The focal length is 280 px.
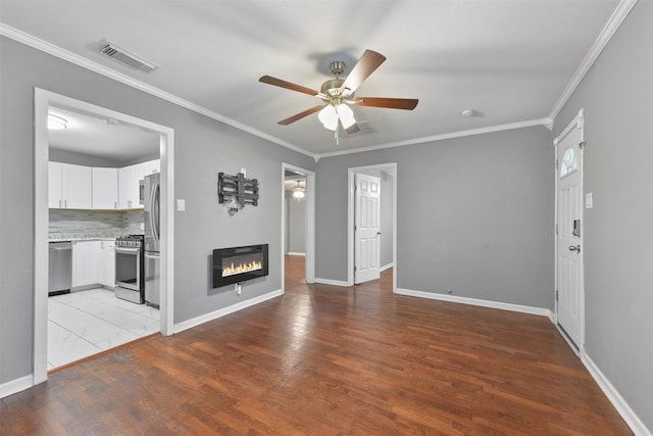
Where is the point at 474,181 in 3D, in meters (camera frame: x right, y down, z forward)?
(2.22, -0.55, 4.13)

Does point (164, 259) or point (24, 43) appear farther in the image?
point (164, 259)

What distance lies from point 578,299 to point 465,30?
8.63 ft

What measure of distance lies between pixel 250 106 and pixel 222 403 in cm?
294

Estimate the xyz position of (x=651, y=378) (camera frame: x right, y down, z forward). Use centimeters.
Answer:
(177, 87, 150)

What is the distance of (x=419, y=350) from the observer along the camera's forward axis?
2625 mm

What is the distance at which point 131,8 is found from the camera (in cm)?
178

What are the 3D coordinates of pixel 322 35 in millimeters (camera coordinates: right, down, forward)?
(-26, -1323, 1997)

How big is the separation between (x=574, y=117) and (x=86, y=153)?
24.3 ft

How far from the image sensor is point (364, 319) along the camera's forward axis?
11.4 ft

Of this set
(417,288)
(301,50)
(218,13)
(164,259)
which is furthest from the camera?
(417,288)

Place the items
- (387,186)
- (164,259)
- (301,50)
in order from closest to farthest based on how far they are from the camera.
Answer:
1. (301,50)
2. (164,259)
3. (387,186)

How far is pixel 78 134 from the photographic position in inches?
161

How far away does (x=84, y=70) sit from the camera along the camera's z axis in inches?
92.5

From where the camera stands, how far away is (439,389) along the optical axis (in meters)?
2.02

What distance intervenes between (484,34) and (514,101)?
4.95 ft

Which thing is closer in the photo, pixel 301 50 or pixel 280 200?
pixel 301 50

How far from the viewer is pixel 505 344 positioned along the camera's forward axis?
276 cm

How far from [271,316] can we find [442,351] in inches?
80.8

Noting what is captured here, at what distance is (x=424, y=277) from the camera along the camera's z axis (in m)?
4.46

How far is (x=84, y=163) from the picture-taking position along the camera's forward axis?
17.2 feet

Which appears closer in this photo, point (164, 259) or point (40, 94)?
point (40, 94)

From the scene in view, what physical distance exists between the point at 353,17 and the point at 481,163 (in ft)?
10.3
